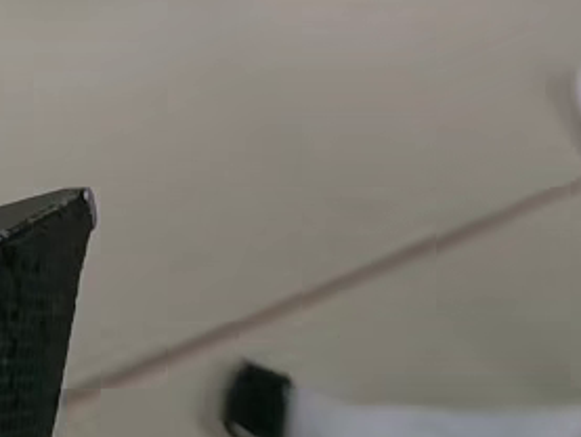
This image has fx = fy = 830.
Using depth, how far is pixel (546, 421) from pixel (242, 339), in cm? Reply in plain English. Straight line: 9.8 cm.
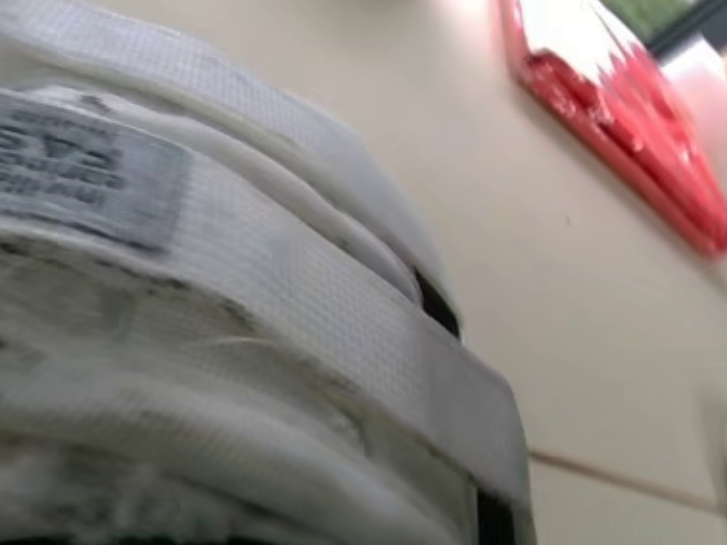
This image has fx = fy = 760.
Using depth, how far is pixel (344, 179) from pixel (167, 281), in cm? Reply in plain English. Straight line: 3.4 cm.
